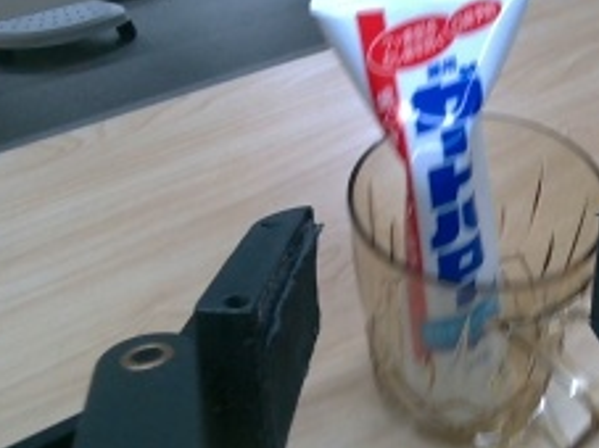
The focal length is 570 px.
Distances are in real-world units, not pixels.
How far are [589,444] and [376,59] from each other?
164 mm

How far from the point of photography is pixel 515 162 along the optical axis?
7.65 inches

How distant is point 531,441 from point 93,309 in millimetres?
202

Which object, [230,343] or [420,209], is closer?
[230,343]

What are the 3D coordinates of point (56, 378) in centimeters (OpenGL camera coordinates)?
(-10.0, -6.5, -26.2)

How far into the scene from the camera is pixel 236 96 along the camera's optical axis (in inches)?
15.94

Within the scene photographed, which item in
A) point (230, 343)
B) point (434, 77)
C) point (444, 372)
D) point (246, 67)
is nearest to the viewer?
point (230, 343)

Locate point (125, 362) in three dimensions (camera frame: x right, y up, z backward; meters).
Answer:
(-0.019, -0.016, -0.070)

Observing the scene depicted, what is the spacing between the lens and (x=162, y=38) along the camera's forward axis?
1.887m

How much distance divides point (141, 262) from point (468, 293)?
0.648 feet

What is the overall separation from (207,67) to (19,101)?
0.503 meters

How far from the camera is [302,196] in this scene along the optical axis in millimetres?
323

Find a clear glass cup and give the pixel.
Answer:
(476, 285)

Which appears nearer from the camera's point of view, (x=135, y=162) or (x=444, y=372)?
(x=444, y=372)

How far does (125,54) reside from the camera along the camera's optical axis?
1.832m

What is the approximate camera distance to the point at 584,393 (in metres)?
0.215

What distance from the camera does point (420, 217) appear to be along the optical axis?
0.532ft

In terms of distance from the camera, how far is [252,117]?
384 millimetres

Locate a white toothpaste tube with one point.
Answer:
[436, 117]
